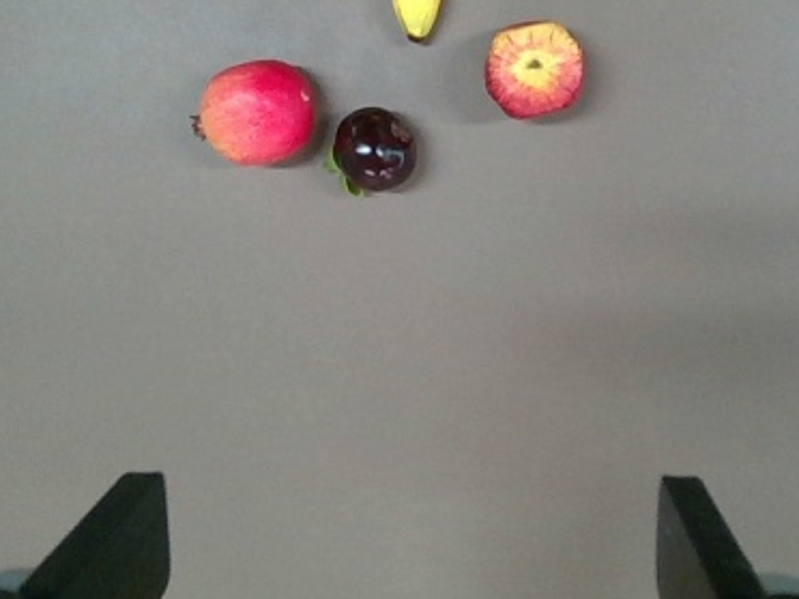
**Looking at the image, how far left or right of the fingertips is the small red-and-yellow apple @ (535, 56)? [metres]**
It's 0.058 metres to the right.

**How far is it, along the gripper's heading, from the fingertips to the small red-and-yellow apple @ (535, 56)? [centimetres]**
40.8 centimetres or so.

